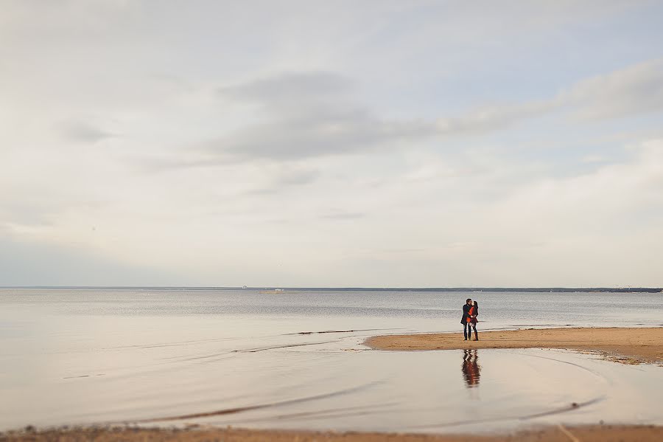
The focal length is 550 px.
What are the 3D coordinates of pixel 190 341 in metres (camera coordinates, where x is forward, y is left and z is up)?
(36.94, 9.42, -8.02)

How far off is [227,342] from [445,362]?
17092mm

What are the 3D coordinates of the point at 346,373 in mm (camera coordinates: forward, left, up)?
(21078, -575, -5811)

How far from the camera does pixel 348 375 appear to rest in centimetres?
2050

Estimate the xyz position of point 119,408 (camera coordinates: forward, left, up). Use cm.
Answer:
(1506, 577, -510)

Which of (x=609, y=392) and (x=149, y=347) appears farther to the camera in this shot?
(x=149, y=347)

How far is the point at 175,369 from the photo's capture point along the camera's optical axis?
75.8 ft

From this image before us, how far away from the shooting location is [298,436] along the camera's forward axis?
11633mm

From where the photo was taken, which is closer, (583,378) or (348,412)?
(348,412)

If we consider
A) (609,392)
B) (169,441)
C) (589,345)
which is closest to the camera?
(169,441)

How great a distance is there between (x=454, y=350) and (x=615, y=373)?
29.5ft

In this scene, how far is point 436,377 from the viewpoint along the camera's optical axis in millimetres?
19703

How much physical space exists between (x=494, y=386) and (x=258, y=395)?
7518 mm

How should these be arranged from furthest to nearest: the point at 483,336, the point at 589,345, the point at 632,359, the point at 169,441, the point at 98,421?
the point at 483,336
the point at 589,345
the point at 632,359
the point at 98,421
the point at 169,441

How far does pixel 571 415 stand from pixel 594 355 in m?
13.9

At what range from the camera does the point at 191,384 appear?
62.7 feet

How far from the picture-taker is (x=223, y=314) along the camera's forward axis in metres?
77.4

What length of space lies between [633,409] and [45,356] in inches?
1028

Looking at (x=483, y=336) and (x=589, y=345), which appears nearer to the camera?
(x=589, y=345)

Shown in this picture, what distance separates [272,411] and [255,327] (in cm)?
3692

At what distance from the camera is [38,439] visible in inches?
446

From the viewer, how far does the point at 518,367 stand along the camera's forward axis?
861 inches

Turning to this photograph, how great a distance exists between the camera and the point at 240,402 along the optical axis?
1579 cm
